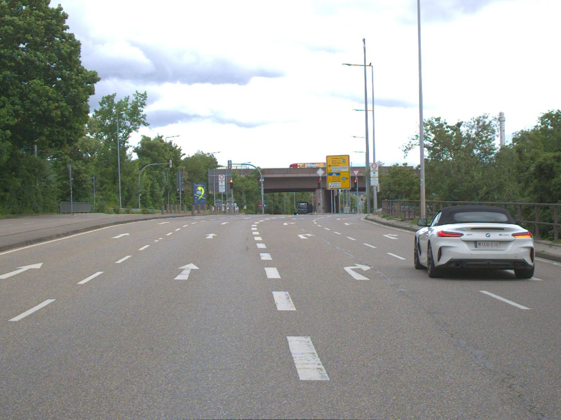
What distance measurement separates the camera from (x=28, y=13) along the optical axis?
7733 cm

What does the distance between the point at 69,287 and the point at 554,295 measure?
307 inches

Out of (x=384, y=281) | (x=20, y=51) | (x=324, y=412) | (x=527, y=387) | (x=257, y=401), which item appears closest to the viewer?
(x=324, y=412)

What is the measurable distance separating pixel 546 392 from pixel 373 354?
248 cm

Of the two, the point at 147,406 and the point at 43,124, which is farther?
the point at 43,124

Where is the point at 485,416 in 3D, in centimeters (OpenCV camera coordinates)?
(144, 144, 841)

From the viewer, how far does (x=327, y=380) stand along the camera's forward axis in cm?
996

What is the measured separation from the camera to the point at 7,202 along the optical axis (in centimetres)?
7785

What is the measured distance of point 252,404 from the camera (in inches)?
348

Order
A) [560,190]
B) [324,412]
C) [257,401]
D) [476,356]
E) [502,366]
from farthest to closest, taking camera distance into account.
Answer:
1. [560,190]
2. [476,356]
3. [502,366]
4. [257,401]
5. [324,412]

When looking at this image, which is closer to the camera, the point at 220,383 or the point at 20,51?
the point at 220,383

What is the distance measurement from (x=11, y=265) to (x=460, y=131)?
148 ft

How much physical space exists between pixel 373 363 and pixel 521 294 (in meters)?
8.15

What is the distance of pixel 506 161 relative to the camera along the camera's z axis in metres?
56.2

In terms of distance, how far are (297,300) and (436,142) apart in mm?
41392

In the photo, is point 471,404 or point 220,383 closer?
point 471,404

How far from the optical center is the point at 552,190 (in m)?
35.4

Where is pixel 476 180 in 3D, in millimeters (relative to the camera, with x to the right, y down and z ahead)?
(8466, -1276, 51989)

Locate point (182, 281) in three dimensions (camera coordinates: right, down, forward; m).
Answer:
(-1.73, 1.26, 21.11)

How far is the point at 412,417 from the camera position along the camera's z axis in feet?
27.6

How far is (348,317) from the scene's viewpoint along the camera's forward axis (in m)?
15.2

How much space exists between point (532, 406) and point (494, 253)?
1166 cm

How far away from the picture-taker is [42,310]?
1595cm
